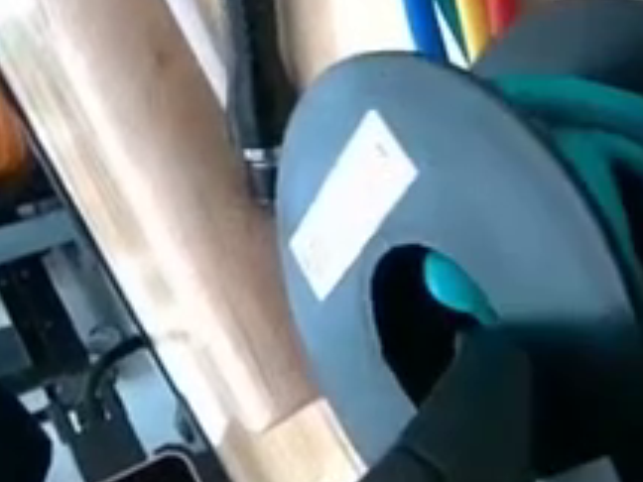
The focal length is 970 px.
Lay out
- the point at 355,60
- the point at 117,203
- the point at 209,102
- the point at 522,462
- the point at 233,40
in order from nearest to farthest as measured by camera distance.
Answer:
1. the point at 522,462
2. the point at 355,60
3. the point at 233,40
4. the point at 209,102
5. the point at 117,203

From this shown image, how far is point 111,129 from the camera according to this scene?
22.8cm

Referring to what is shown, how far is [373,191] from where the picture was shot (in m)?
0.106

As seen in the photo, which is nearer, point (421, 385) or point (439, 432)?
point (439, 432)

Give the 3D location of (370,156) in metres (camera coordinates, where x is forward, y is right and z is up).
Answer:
(0.105, 0.006, 0.009)

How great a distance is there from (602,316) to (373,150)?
0.033 metres

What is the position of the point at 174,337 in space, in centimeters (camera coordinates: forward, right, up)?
(34.8, -4.8, -3.3)

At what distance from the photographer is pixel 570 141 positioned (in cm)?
10.2

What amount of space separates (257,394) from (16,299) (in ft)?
11.379

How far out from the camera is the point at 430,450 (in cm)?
7.0

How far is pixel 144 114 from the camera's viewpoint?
0.732 ft

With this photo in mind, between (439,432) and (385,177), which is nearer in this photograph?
(439,432)

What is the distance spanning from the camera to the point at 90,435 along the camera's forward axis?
0.364m

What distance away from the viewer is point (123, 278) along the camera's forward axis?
38.1 cm

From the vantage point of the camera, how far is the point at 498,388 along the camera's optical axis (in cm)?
7.9

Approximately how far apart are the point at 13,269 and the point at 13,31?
129.66 inches

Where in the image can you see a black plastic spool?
[537,254]

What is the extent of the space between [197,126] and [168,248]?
0.028m
